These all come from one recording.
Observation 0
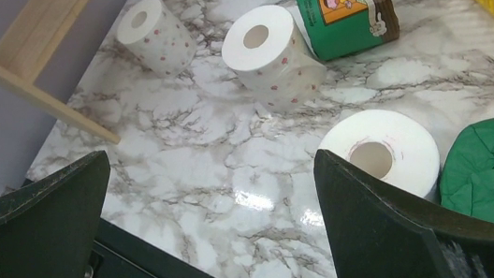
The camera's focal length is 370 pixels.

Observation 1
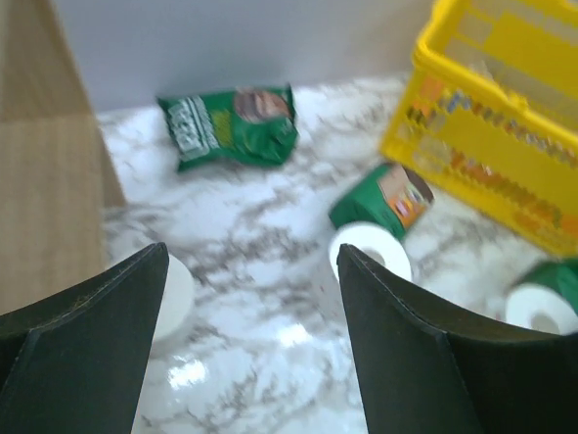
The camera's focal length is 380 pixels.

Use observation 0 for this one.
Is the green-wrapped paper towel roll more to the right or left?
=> right
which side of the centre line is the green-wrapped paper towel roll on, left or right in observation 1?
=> right
